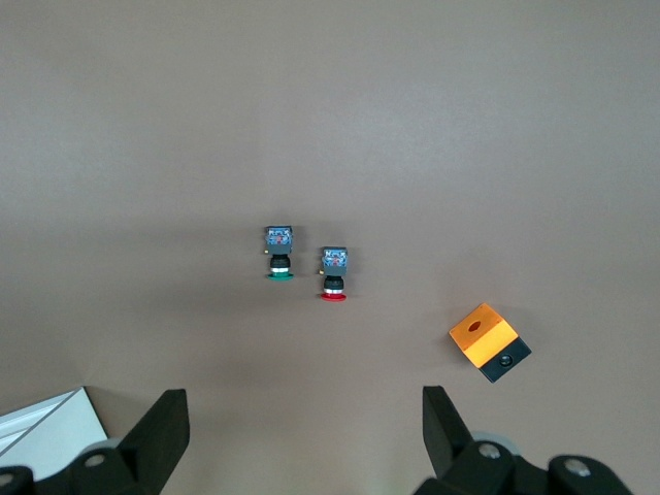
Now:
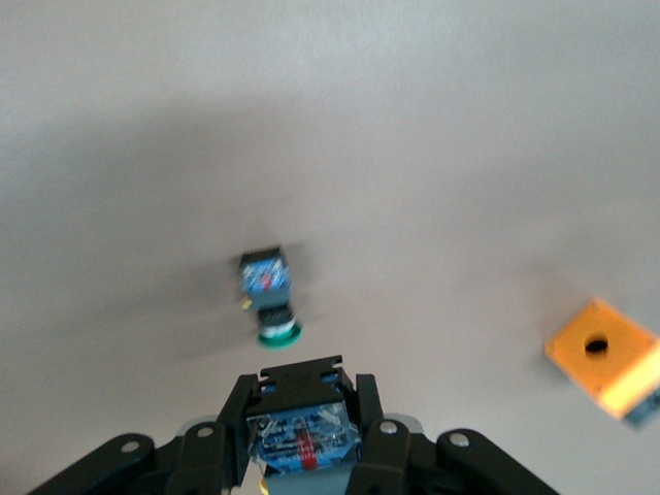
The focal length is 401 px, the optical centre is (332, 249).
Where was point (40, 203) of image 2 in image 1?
[176, 178]
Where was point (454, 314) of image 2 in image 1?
[388, 292]
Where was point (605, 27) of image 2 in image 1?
[480, 139]
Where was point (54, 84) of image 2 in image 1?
[202, 124]
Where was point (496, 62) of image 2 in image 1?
[420, 147]
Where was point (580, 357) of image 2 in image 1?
[465, 333]
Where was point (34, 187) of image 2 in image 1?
[177, 169]
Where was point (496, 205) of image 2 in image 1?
[418, 226]
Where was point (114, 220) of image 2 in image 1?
[209, 194]
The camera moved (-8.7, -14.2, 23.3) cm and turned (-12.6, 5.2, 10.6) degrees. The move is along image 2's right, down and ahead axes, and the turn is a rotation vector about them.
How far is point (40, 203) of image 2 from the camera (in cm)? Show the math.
Match in image 1: (176, 178)
Lens distortion: small
With the camera's turn undone = (176, 178) rotated by (12.6, -5.2, -10.6) degrees = (101, 115)
Shift in y = 115 - 203 = -88 px
Pixels from centre = 115 - 249 = -134 px
Depth = (focal length · move down - pixels from centre · move ahead) / shift = (401 · (-14.2) - (-134) · 23.3) / (-88) = (-5694.2 - (-3122.2)) / (-88) = -2572 / (-88) = 29.2 cm
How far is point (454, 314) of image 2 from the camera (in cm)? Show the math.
Match in image 1: (388, 292)
Lens distortion: small
With the camera's turn undone = (388, 292) rotated by (12.6, -5.2, -10.6) degrees = (350, 196)
Shift in y = 196 - 314 = -118 px
Pixels from centre = 196 - 249 = -53 px
Depth = (focal length · move down - pixels from centre · move ahead) / shift = (401 · (-14.2) - (-53) · 23.3) / (-118) = (-5694.2 - (-1234.9)) / (-118) = -4459.3 / (-118) = 37.8 cm
